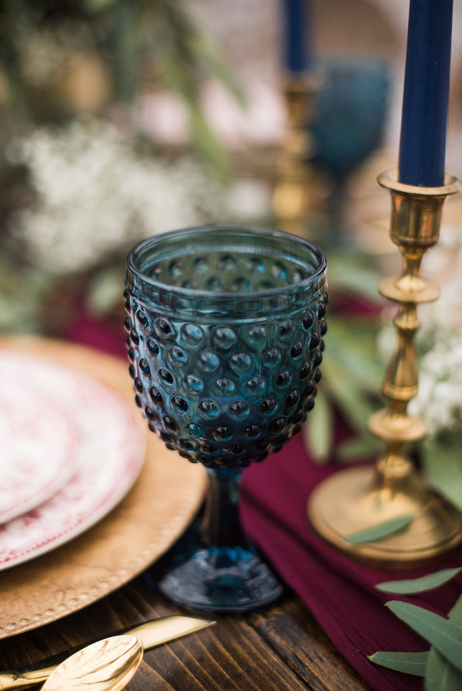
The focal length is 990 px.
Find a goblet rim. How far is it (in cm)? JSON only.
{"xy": [227, 293], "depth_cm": 39.2}
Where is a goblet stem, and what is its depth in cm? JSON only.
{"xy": [221, 559], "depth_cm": 46.7}
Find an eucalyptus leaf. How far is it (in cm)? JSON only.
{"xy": [319, 429], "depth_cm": 54.7}
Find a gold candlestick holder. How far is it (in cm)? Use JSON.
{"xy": [295, 155], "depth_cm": 70.4}
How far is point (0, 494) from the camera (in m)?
0.447
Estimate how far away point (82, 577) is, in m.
0.430
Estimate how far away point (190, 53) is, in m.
0.743
